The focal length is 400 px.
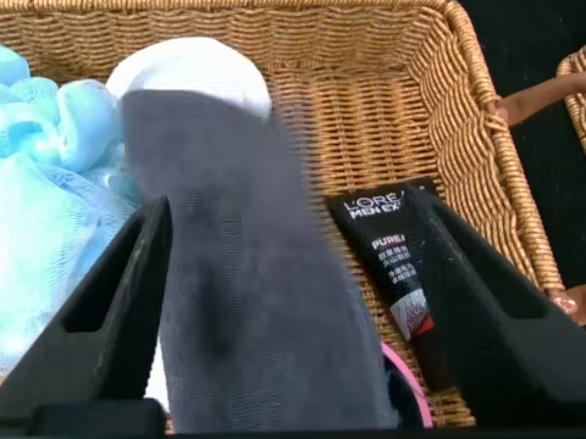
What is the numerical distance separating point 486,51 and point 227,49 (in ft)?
0.725

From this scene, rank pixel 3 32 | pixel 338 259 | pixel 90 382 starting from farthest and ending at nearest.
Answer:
pixel 3 32 → pixel 338 259 → pixel 90 382

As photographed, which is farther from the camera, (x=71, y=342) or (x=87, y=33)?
(x=87, y=33)

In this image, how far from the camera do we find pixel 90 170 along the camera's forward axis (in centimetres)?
16.0

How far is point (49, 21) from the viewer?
23.6 centimetres

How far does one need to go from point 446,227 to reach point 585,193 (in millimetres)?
266

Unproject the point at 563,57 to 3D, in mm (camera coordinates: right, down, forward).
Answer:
(221, -133, 344)

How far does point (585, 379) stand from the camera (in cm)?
6.8

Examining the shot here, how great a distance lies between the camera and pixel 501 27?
35.2cm

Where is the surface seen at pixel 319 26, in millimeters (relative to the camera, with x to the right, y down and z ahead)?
(18, -133, 273)

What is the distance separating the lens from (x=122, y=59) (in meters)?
0.269

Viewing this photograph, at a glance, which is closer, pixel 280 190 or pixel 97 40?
pixel 280 190

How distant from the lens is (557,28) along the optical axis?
356 mm

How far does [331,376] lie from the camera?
16.4cm

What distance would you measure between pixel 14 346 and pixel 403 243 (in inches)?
7.93

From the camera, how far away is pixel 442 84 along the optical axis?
27.6 cm

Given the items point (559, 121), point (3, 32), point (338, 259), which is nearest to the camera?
point (338, 259)

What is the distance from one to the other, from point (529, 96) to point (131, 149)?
20.3 centimetres

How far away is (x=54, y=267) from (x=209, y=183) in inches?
2.87

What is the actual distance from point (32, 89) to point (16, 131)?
0.033 m

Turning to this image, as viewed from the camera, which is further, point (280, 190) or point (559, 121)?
point (559, 121)

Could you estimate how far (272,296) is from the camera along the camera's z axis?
6.63 inches

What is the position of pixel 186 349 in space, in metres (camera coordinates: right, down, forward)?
(-0.043, 0.052, 0.153)
